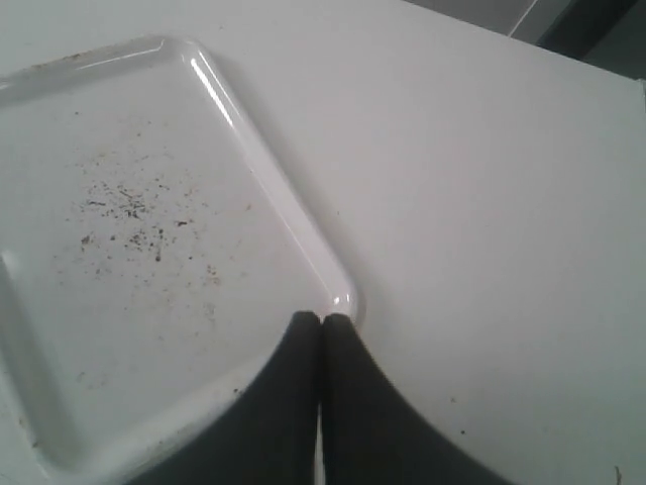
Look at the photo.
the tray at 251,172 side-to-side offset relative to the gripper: left: 5 centimetres
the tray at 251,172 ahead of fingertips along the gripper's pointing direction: 24 centimetres
